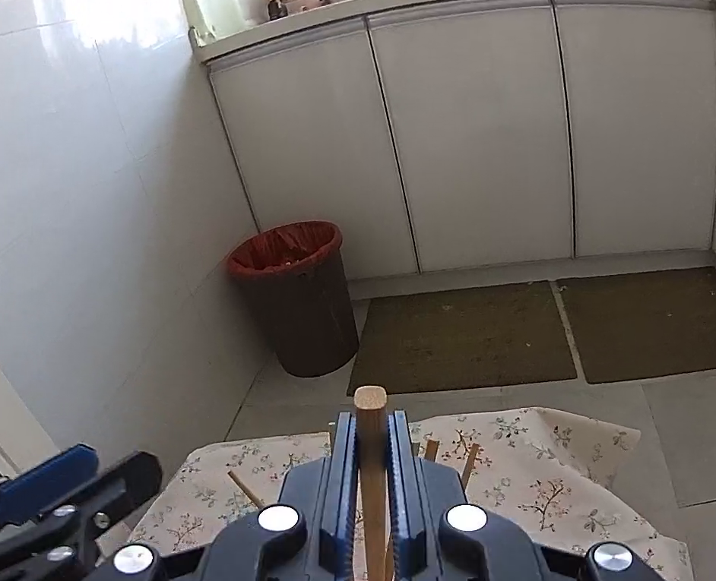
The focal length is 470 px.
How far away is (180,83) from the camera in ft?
2.970

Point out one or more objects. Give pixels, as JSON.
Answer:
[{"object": "chopstick", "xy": [370, 472]}]

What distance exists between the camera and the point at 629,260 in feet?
3.560

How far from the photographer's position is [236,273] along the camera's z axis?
964mm

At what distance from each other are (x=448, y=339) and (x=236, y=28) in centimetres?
99.1

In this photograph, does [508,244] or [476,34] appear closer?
[476,34]

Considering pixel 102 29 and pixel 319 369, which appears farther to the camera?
pixel 319 369

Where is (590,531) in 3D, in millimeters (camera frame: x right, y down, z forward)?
(219, 226, 361)

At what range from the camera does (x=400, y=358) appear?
1066mm

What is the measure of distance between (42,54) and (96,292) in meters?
0.402

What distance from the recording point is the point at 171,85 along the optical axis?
875 mm

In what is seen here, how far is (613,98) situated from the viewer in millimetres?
864

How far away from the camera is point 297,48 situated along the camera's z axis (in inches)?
37.33

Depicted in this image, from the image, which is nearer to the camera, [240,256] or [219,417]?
[219,417]

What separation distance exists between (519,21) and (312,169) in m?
0.590

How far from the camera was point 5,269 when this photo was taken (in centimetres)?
49.8

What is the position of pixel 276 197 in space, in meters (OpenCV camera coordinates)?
(-0.207, -0.236, 1.163)

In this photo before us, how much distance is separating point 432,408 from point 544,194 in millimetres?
559
